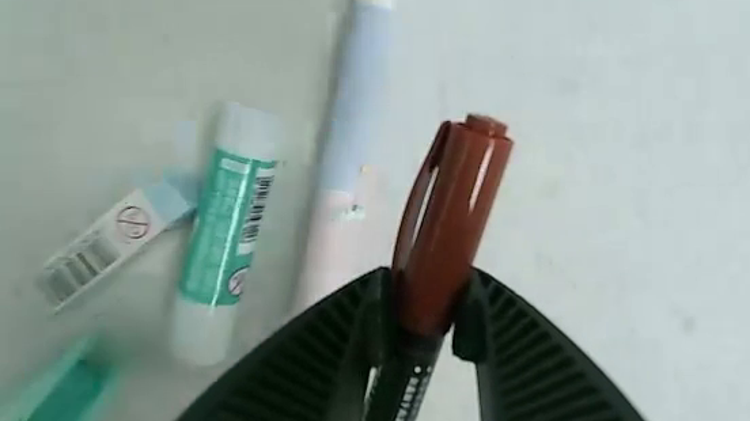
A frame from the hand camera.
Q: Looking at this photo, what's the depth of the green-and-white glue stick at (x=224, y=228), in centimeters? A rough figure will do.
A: 19
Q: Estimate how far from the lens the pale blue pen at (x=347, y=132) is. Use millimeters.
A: 204
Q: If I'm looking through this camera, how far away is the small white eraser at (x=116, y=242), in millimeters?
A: 204
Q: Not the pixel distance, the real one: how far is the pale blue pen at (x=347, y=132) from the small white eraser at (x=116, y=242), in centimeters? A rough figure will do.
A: 8
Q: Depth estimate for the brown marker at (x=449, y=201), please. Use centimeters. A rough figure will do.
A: 12
